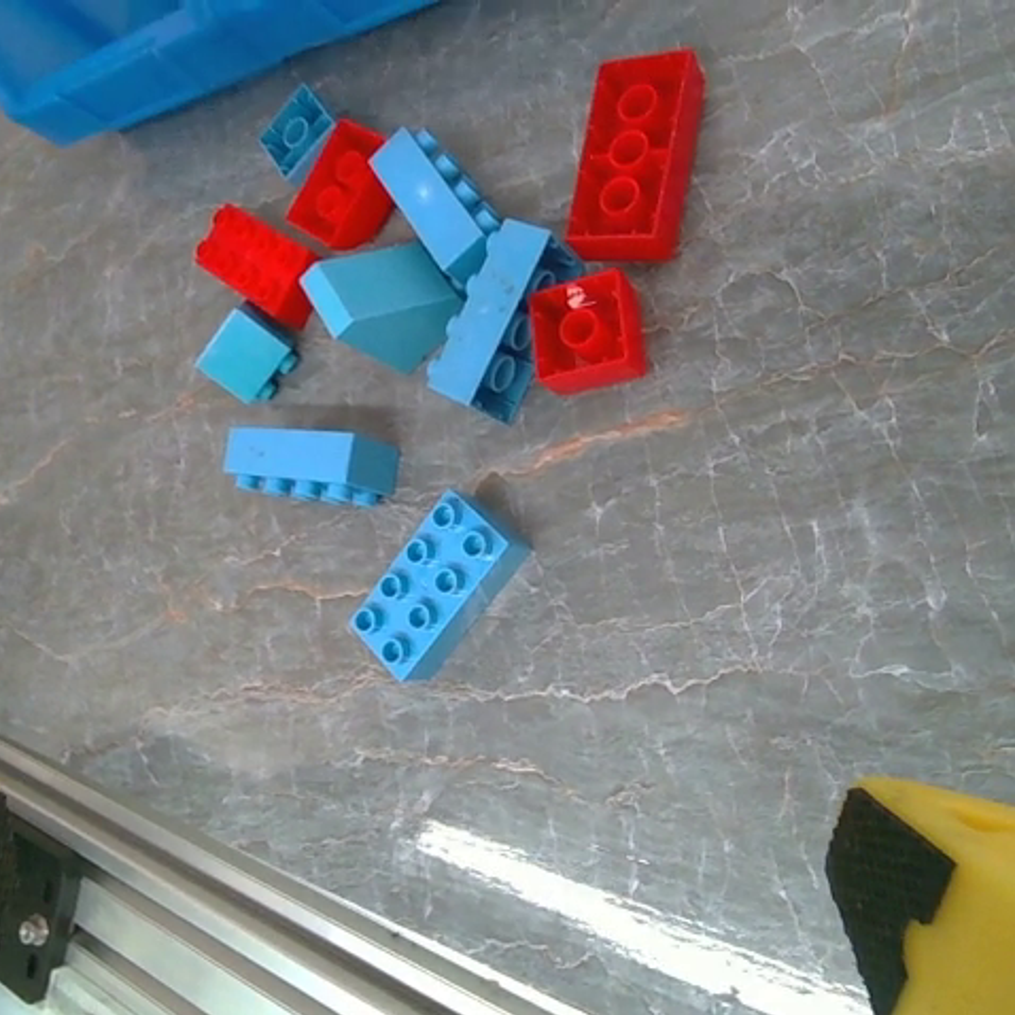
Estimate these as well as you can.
Operator: From the camera's view, which of right or left makes the statement 'the long blue brick at pixel (461,557) lies to the ___ of the red lego at pixel (631,185)' untrue?
[A] right [B] left
Robot: [A]
Operator: If the long blue brick at pixel (461,557) and the red lego at pixel (631,185) swapped places, on which side of the long blue brick at pixel (461,557) would the red lego at pixel (631,185) then be in the image, left or right?
[A] left [B] right
Robot: [A]
